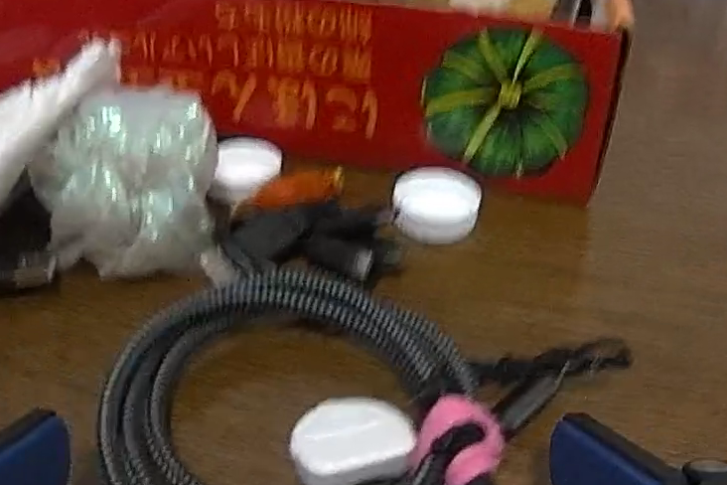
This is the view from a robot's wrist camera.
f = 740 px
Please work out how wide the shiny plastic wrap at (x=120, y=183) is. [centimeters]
About 5.5 cm across.

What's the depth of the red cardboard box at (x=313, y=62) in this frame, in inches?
10.3 in, roughly.

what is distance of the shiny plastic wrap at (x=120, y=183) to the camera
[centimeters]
The depth is 21.3 cm.

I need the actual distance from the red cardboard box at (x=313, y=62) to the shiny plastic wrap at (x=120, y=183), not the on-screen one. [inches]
I'd say 3.5 in.

